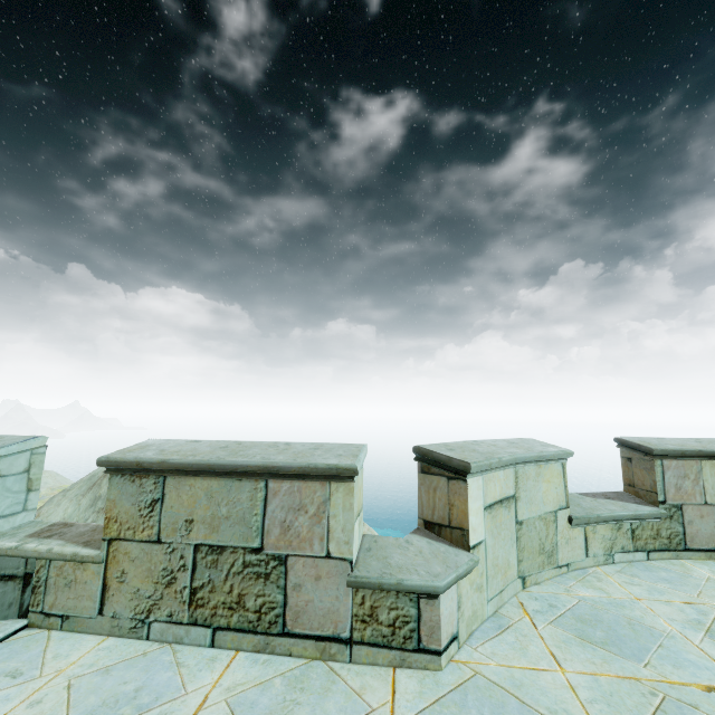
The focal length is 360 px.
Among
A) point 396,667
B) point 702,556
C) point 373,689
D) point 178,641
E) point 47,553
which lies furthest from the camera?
point 702,556

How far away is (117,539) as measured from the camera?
3.12 metres

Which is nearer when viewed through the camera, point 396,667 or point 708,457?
point 396,667

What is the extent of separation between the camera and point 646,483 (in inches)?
198

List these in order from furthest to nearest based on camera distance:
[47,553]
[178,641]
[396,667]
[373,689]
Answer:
1. [47,553]
2. [178,641]
3. [396,667]
4. [373,689]

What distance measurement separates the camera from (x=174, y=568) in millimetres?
3010

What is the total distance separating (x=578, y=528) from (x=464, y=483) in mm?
2326

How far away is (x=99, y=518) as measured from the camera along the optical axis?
31.7 m

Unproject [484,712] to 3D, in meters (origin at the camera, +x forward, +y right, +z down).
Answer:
(2.28, 0.81, 2.26)

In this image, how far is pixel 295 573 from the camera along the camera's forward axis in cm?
286

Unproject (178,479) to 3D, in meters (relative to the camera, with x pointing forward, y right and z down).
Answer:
(3.12, -1.57, 1.07)

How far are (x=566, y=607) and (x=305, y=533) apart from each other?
2772 millimetres

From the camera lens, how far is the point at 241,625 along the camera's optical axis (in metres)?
2.86

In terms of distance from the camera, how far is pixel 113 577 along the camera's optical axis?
10.1ft

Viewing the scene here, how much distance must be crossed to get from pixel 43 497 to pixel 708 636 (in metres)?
77.5

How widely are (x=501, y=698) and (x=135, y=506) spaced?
3.16 metres

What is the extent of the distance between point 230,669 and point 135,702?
0.60 m

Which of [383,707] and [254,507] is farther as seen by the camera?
[254,507]

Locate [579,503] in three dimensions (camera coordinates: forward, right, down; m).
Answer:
(4.86, 3.01, 1.98)

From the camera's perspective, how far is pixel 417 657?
266cm

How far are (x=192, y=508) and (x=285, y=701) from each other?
1.52 meters

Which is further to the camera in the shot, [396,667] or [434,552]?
[434,552]

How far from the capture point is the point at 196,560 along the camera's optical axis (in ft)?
9.82
